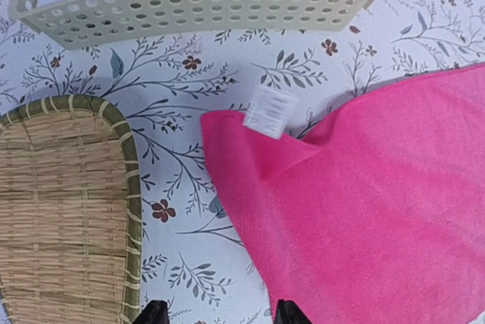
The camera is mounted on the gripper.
From the viewpoint of someone looking back toward the camera, is the perforated basket at pixel (x=148, y=7) on their left or right?
A. right B. left
A
Say someone nudges the pink towel at pixel (x=357, y=217) straight toward the middle of the picture. Would it slide right or left?
A. right B. left
B
From which side should air be blown at the perforated basket at pixel (x=148, y=7) to move it toward the photo's middle, right or left?
A. left B. right
A
